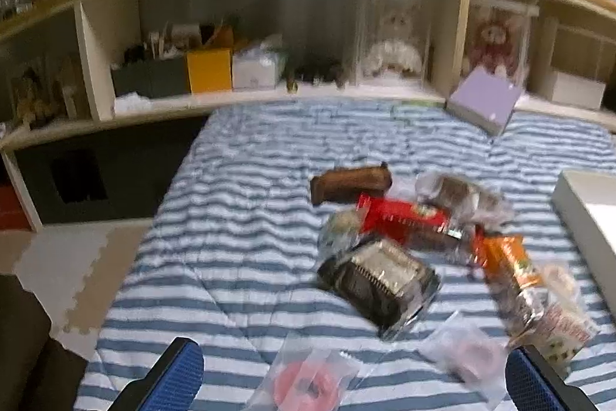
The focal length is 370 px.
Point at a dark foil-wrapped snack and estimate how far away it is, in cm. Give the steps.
Pixel: (386, 282)
Opposite edges: (349, 250), (418, 314)
Size in pixels = √((418 − 349)² + (314 − 250)²) = 94 px
Actual size ≈ 7.3 cm
Distance from the camera = focal length × actual size / size in pixels = 370 × 7.3 / 94 = 28.7 cm
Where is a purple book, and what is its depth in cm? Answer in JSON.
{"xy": [484, 100], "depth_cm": 54.8}
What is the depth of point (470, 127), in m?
0.529
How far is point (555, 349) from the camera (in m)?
0.231
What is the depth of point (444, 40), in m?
0.573
